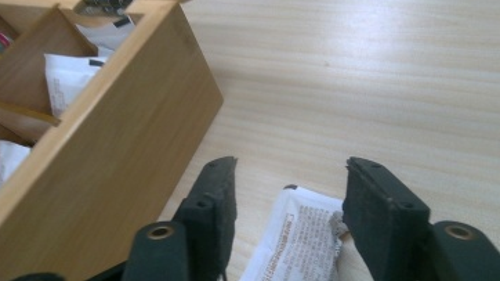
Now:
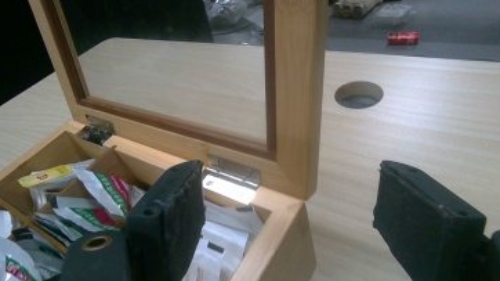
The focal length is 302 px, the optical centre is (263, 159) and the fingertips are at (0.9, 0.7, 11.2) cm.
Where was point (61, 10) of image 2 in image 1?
out of view
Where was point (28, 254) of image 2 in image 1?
out of view
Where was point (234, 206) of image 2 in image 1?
[111, 22]
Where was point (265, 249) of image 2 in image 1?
[135, 42]
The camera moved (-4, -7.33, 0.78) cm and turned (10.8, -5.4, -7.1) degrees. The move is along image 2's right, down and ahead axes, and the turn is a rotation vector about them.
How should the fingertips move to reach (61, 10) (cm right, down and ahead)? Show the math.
In image 1: out of view, so can't triangulate
Depth ≈ 21.4 cm
Right of the camera ≈ -14.5 cm
Down from the camera ≈ -10.7 cm
From the fingertips = (right, down, depth) - fingertips = (-14.5, -10.7, 21.4) - (0.9, 0.7, 11.2) = (-15.4, -11.4, 10.2) cm
Between the fingers? no
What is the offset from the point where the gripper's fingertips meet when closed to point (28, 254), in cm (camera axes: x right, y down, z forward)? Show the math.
In image 1: out of view, so can't triangulate
Depth ≈ 16.3 cm
Right of the camera ≈ -12.9 cm
Down from the camera ≈ 5.2 cm
From the fingertips = (right, down, depth) - fingertips = (-12.9, 5.2, 16.3) - (0.9, 0.7, 11.2) = (-13.8, 4.5, 5.1) cm
Between the fingers? no
